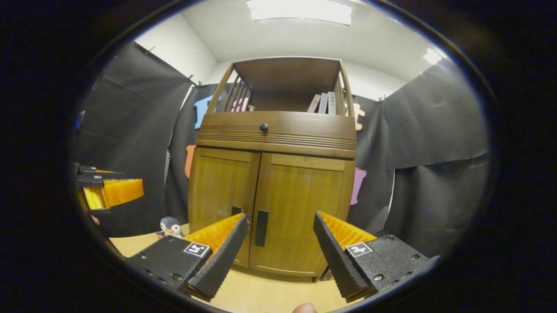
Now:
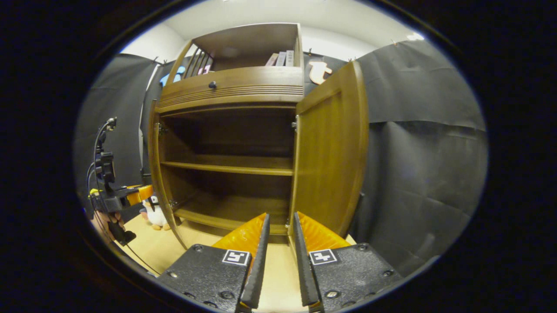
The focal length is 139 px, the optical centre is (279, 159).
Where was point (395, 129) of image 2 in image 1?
[424, 172]
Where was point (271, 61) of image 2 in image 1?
[314, 104]
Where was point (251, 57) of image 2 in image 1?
[291, 94]
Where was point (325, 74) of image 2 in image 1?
[359, 117]
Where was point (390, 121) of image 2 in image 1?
[420, 166]
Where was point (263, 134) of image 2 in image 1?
hidden
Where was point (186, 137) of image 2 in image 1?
hidden
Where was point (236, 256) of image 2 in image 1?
on the gripper
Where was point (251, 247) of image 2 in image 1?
on the gripper
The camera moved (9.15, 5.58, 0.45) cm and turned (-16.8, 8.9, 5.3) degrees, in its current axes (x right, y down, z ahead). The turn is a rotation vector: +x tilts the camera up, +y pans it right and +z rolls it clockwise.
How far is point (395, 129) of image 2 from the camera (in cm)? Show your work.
Match in image 1: (424, 172)
Lens distortion: too large to triangulate
Depth by eye ≈ 60.1 cm
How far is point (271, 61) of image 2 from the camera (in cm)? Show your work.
Match in image 1: (314, 104)
Lens distortion: too large to triangulate
Depth by eye ≈ 57.6 cm
